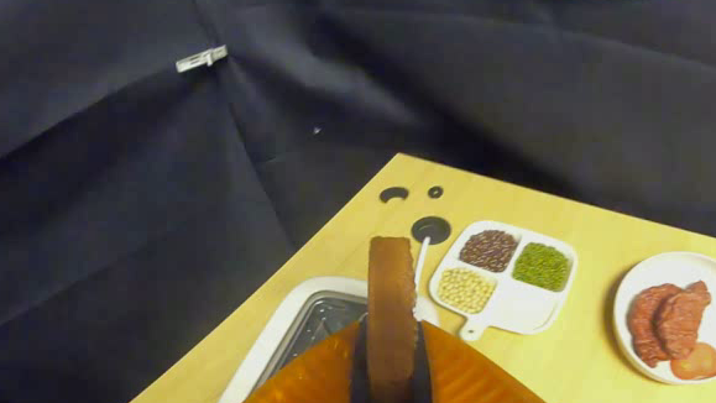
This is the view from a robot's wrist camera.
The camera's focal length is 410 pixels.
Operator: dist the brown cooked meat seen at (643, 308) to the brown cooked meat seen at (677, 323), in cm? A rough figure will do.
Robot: 5
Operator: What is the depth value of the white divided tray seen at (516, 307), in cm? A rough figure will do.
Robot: 40
